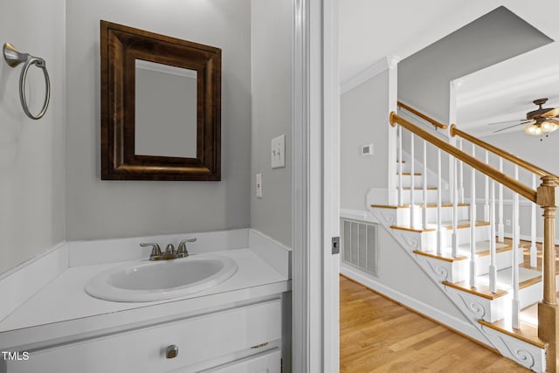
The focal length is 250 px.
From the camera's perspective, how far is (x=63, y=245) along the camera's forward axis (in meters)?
1.00

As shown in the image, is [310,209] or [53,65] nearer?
[310,209]

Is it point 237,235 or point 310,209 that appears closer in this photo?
point 310,209

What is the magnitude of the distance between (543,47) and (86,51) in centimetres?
360

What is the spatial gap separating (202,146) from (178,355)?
89cm

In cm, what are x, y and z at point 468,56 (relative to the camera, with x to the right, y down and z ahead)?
(209, -144, 272)

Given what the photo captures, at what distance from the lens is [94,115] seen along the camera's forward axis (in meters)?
1.10

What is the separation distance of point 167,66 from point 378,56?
2.20m

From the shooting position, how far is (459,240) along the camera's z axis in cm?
237

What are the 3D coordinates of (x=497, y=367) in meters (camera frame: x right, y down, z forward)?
(1.38, 1.14, 1.56)

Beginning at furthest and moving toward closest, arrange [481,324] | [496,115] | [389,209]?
[496,115] > [389,209] > [481,324]

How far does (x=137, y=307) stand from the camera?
70 centimetres

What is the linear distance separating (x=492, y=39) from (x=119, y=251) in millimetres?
3528

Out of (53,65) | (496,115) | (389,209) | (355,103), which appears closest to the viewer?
(53,65)

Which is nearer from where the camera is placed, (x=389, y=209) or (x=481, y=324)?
(x=481, y=324)

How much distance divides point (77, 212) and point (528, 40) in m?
3.72

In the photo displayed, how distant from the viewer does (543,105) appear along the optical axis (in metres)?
4.14

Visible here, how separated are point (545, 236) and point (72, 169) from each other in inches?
105

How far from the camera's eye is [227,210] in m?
1.34

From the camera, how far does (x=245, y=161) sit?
137 centimetres

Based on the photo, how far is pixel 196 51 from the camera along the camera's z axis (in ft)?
4.10

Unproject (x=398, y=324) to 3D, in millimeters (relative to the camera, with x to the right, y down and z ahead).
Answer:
(970, 1123, 2004)

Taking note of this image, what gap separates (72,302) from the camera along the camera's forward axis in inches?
29.0
